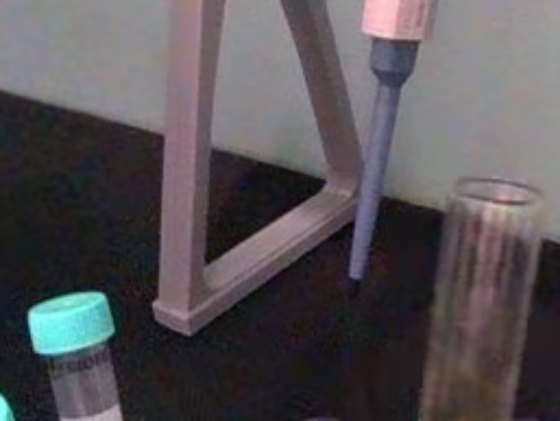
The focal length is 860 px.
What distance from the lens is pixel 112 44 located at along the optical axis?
0.680 m

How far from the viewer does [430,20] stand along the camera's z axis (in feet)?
1.006

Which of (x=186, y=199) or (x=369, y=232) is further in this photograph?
(x=186, y=199)

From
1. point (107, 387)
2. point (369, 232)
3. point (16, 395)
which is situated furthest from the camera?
point (16, 395)

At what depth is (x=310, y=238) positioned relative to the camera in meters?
0.496

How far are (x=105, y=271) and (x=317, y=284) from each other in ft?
0.405

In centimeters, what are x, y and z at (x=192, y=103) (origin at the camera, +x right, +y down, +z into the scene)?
(-3.9, -5.0, 40.3)

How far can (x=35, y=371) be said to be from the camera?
0.429 meters

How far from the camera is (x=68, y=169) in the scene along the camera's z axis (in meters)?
0.635

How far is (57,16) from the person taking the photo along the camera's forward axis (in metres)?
0.711

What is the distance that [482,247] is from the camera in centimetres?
16.0

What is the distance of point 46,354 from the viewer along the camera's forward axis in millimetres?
244

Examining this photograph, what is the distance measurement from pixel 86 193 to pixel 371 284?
228mm

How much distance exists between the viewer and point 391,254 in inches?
19.15

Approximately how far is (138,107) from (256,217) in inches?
7.56

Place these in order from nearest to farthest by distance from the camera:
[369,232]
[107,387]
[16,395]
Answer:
[107,387]
[369,232]
[16,395]

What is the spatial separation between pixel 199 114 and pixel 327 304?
0.398 ft

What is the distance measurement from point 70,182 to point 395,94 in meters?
0.347

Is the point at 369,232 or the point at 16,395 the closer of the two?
the point at 369,232

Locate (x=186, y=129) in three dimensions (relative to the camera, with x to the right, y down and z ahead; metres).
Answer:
(-0.043, -0.038, 0.409)

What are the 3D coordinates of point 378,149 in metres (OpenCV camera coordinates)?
(0.038, -0.023, 0.325)
